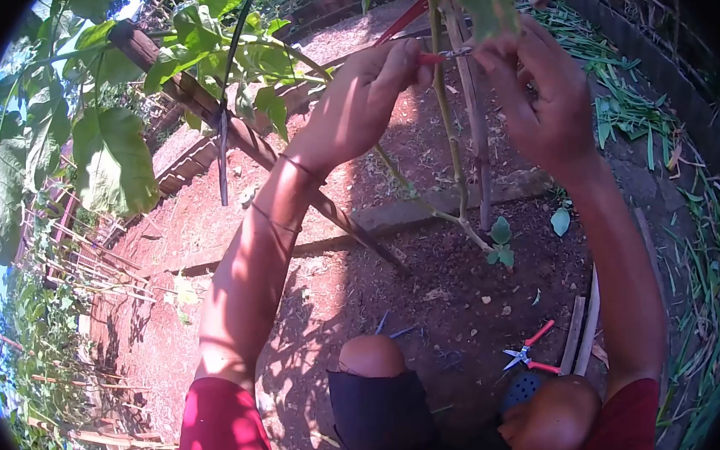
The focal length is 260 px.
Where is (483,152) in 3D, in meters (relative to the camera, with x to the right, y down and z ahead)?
(0.211, -0.127, 0.398)

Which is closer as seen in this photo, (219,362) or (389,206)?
(219,362)

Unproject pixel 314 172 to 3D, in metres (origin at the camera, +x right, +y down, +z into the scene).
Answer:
(-0.036, -0.042, 0.204)

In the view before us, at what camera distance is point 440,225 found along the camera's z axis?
0.73 m

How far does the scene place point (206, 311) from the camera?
0.23 m

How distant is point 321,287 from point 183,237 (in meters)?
1.41

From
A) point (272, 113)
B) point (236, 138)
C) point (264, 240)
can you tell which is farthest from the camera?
point (272, 113)

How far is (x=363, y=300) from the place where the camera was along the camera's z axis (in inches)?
31.12

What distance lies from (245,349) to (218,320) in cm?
4.7

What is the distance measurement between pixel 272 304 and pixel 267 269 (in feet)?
0.15

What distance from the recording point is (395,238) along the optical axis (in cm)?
80.3

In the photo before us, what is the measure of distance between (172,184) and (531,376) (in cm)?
266.5

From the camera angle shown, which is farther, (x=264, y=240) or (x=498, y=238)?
(x=498, y=238)

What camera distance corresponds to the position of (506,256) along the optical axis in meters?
0.46

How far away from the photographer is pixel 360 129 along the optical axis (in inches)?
7.18

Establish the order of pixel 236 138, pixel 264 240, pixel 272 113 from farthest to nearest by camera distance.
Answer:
pixel 272 113, pixel 236 138, pixel 264 240

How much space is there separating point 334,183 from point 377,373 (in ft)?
2.95

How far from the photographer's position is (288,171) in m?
0.20

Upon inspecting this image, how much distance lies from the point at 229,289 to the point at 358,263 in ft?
2.09

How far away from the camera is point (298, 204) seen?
218 millimetres

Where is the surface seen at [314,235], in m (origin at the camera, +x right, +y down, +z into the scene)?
(-0.154, 0.035, 0.867)

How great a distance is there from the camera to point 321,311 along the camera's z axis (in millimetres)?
835

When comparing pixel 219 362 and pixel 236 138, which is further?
pixel 236 138
